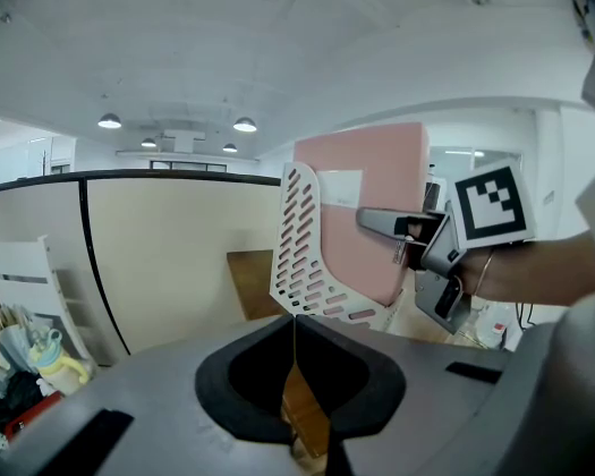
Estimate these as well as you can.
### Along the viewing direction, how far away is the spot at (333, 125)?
264.9 cm

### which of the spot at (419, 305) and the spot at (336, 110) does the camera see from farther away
the spot at (336, 110)

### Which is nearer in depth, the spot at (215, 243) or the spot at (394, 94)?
the spot at (215, 243)

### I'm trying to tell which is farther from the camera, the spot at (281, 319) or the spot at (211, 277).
the spot at (211, 277)

